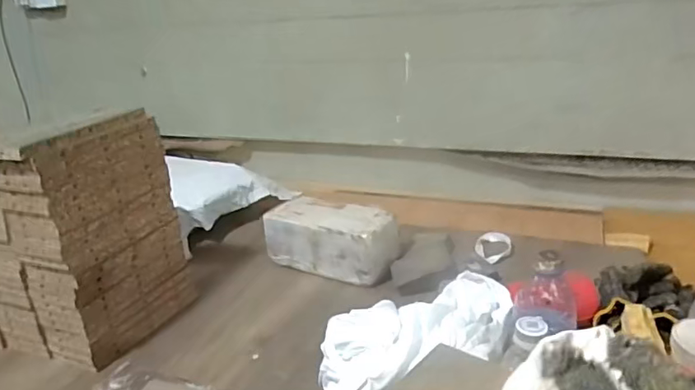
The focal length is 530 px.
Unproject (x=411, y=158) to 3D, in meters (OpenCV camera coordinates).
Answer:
(0.153, -0.088, 1.272)

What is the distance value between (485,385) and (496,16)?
3.286ft

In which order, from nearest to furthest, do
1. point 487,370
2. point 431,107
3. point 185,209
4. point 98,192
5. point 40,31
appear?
1. point 487,370
2. point 98,192
3. point 185,209
4. point 431,107
5. point 40,31

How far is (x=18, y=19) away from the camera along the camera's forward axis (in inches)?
56.34

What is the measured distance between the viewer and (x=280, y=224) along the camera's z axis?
0.923 meters

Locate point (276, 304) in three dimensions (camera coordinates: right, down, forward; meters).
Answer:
(-0.116, 0.177, 0.865)

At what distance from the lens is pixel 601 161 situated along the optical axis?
1.110 meters

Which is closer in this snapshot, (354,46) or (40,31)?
(354,46)

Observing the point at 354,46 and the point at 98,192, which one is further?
the point at 354,46

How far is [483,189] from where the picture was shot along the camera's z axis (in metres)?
1.236

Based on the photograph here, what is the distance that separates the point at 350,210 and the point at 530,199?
48.2 cm

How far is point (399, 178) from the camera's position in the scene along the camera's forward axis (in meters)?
1.300

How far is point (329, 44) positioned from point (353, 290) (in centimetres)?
66.1

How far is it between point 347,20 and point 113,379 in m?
0.910

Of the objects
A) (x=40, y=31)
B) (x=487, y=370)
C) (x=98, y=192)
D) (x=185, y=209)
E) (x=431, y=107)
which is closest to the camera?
(x=487, y=370)

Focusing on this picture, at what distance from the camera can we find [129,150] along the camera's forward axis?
29.37 inches

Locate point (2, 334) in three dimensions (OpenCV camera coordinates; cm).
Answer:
(-51.2, 20.7, 79.1)

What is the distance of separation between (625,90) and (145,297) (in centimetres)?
95.9

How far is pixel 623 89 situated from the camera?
105.1 centimetres

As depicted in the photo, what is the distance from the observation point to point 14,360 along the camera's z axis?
30.48 inches

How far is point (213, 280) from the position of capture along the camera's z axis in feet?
3.146

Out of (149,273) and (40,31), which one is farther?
(40,31)

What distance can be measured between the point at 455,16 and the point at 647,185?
0.526 meters
